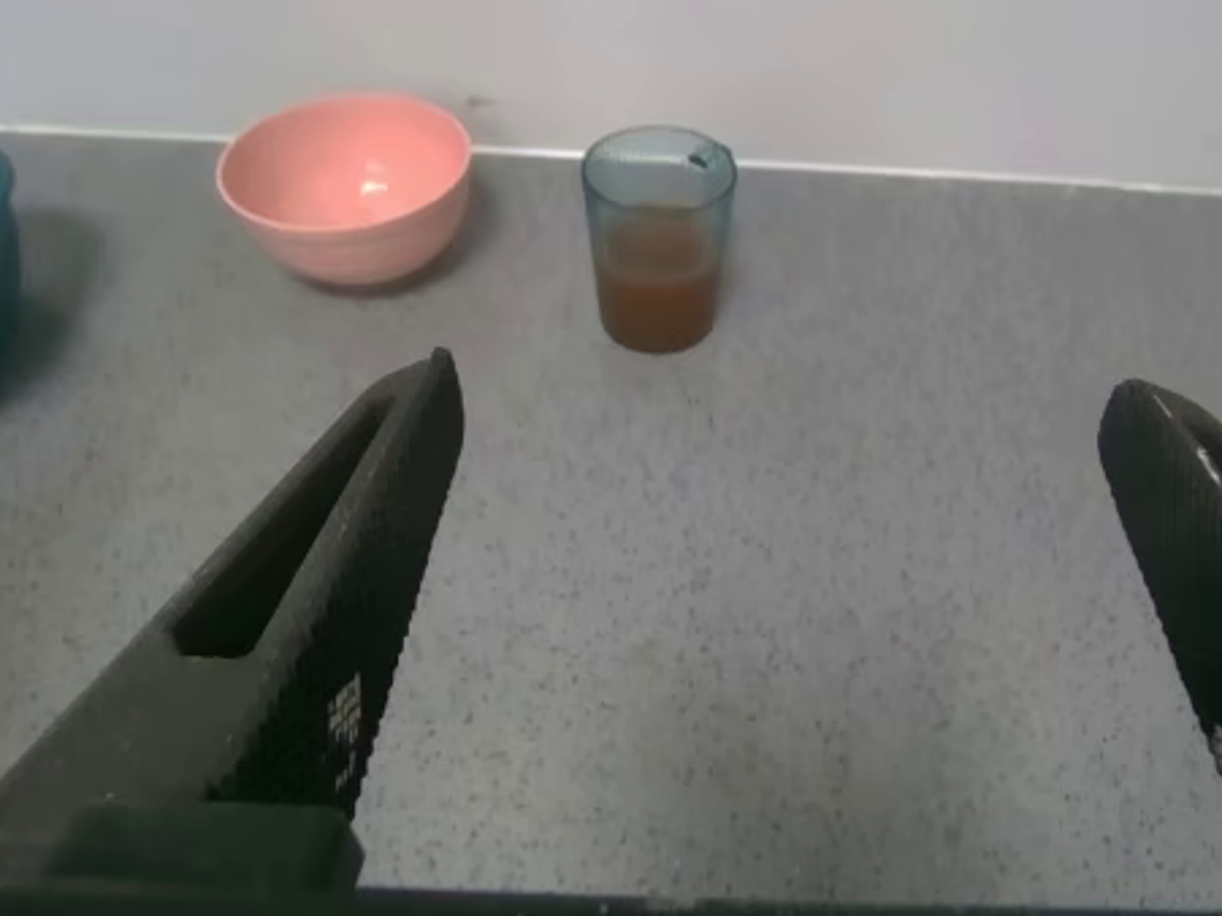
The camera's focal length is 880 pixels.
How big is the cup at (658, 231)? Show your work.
True span ≈ 13.1 cm
Opposite edges: (658, 126), (658, 353)
Span in pixels = 353 − 126 = 227 px
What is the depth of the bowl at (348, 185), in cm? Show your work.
True span ≈ 14.6 cm
Opposite edges: (220, 189), (467, 189)
Span in pixels = 467 − 220 = 247 px
Depth = focal length × true span / span in pixels = 880 × 14.6 / 247 = 52.0 cm
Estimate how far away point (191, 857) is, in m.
0.06
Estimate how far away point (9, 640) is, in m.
0.40
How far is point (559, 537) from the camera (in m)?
0.44
